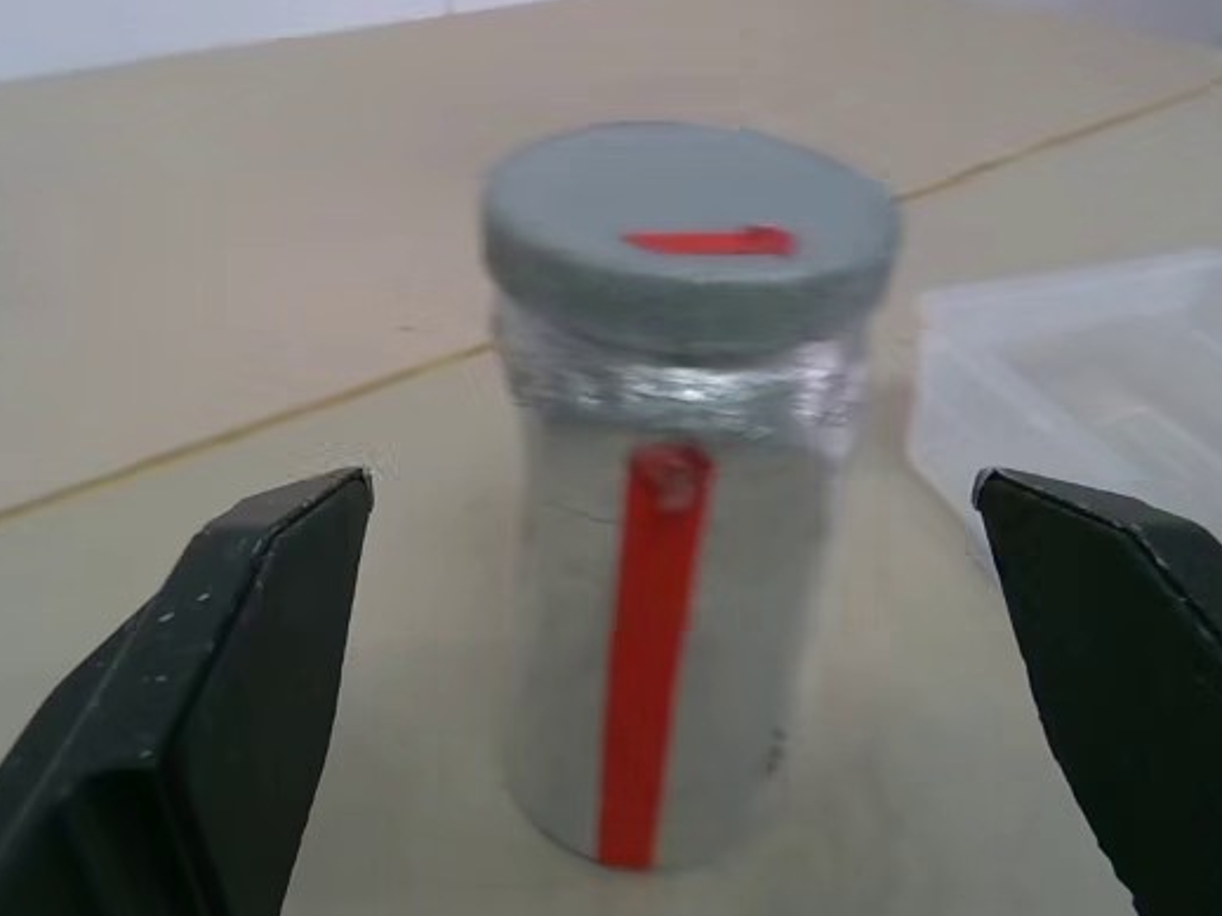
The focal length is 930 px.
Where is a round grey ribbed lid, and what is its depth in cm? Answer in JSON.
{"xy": [585, 208], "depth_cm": 10.9}
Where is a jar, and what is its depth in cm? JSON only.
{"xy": [691, 276], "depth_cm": 9.9}
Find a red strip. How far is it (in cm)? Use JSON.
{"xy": [669, 479], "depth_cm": 11.1}
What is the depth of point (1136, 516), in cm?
7.9
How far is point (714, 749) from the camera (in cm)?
13.9
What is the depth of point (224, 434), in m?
0.24
